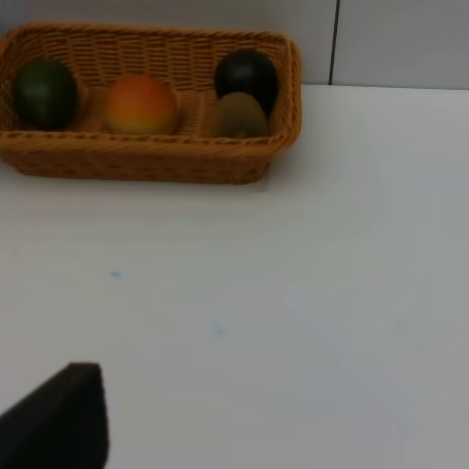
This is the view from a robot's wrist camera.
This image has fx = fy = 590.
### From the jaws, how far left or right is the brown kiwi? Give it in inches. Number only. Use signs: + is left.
1.7

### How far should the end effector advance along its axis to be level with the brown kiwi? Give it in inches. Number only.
15.0

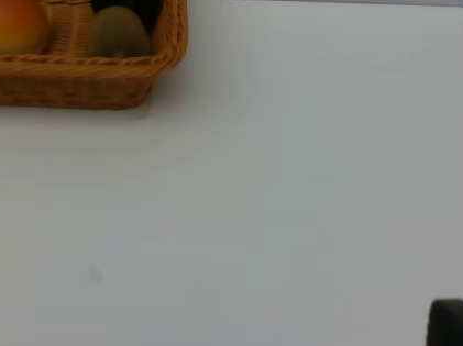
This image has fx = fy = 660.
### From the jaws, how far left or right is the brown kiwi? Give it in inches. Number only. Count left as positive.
1.7

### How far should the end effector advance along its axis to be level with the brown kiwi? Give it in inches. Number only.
15.0

